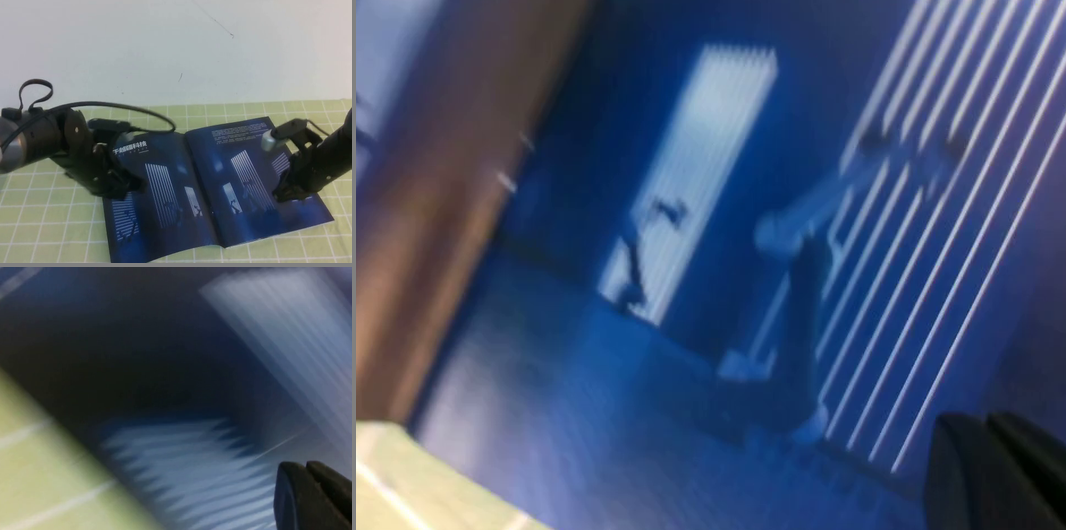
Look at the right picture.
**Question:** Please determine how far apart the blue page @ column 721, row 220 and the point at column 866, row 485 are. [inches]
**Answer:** Estimated: 2.8 in.

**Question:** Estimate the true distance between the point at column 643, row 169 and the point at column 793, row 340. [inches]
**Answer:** ~2.2 in

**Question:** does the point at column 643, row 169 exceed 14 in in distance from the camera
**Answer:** nope

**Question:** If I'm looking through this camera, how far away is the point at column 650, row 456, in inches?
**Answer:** The camera is 6.8 in from the point at column 650, row 456.

